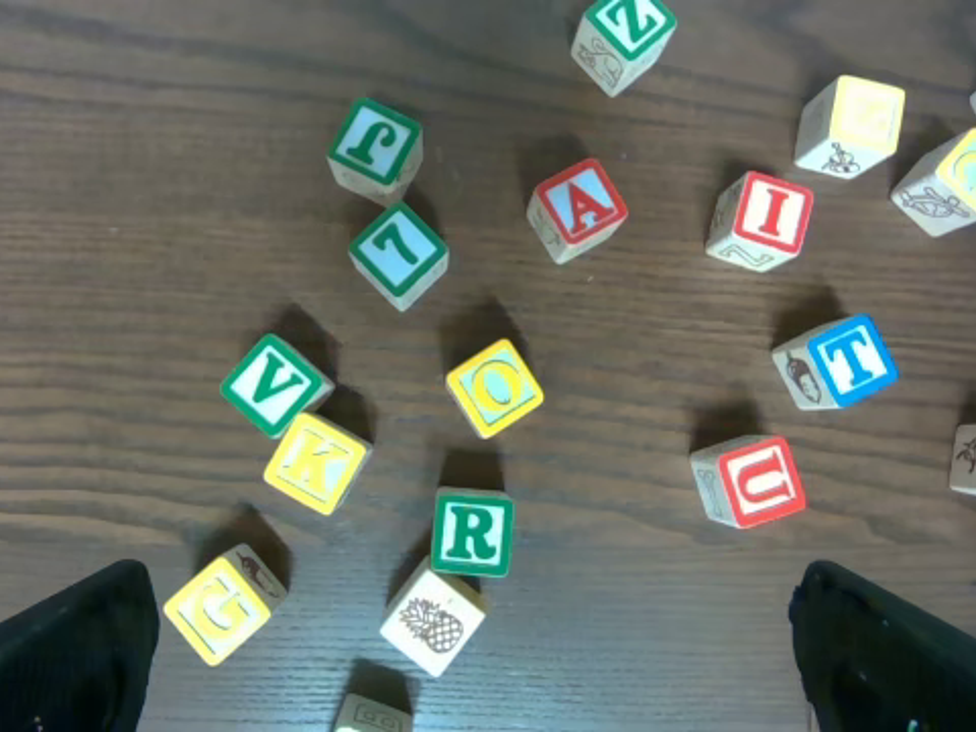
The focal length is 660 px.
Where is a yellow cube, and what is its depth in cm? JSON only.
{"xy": [493, 385], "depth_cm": 25.9}
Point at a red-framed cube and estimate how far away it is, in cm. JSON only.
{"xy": [578, 212], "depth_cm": 26.8}
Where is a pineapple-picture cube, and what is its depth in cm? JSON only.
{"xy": [434, 619], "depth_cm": 24.9}
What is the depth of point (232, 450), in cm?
28.1
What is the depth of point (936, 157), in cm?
28.6
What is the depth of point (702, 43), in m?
0.309
